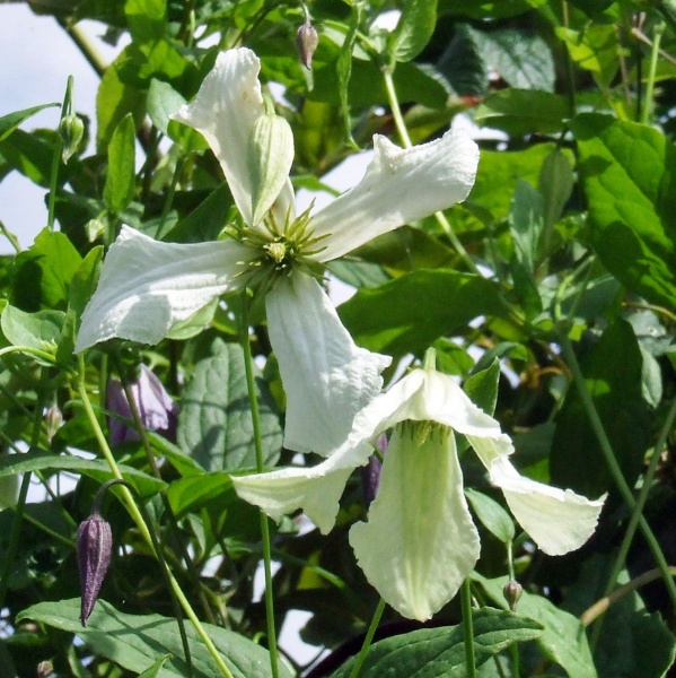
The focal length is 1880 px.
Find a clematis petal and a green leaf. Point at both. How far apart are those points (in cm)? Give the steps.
Clematis petal: pixel (418, 529), depth ≈ 40.8 cm
Green leaf: pixel (445, 646), depth ≈ 42.2 cm
Difference in the image plane ≈ 2.9 cm
Depth difference = 42.2 - 40.8 = 1.4 cm
Total distance = sqrt(difference in the image plane^2 + depth difference^2) = sqrt(2.9^2 + 1.4^2) = 3.2 cm
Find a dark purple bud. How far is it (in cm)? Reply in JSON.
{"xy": [93, 559], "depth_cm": 44.2}
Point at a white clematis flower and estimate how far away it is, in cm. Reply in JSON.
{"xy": [275, 252], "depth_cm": 45.0}
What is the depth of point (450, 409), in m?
0.388
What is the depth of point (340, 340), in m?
0.431
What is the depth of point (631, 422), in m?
0.556
